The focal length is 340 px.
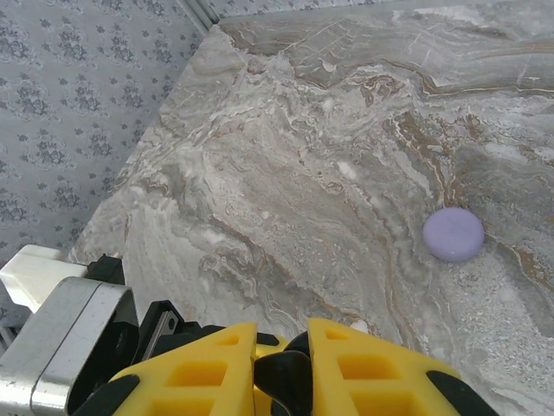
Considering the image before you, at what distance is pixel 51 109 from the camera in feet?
1.88

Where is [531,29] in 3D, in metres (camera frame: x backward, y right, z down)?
(-0.362, 0.273, -0.194)

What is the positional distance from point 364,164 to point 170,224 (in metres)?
0.30

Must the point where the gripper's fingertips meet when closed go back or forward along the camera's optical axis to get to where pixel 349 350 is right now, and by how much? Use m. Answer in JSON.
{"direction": "back", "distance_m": 0.022}

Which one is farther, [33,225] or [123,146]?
[123,146]

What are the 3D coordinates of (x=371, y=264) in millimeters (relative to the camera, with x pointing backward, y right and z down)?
(-338, 94, 56)

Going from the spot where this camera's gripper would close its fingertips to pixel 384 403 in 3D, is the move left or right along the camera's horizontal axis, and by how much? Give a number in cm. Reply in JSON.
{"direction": "right", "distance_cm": 1.8}

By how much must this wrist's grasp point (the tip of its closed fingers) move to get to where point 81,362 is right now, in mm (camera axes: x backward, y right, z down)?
(-6, -59, 10)

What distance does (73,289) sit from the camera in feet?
0.38

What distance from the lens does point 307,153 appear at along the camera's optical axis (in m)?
0.44

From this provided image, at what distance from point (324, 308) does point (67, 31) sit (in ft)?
1.99

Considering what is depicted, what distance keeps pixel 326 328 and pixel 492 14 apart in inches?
18.41

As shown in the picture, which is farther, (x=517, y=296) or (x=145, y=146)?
(x=145, y=146)

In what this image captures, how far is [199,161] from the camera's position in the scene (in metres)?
0.54

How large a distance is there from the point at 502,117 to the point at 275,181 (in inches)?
10.19

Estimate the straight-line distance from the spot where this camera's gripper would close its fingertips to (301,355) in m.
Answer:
0.008

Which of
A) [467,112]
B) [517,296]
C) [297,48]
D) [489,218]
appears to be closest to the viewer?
[517,296]

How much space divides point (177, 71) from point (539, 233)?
707 mm

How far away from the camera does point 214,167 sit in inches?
20.17

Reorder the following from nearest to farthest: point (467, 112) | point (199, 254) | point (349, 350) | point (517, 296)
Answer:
point (349, 350)
point (517, 296)
point (467, 112)
point (199, 254)

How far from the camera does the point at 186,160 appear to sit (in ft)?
1.81

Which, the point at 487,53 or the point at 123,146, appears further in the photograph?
the point at 123,146

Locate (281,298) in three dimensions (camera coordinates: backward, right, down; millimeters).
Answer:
(-370, 4, 99)

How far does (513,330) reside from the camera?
10.36 inches

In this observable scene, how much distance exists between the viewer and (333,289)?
34.6 cm

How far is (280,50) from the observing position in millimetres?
556

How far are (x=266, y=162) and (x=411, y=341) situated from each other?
0.923ft
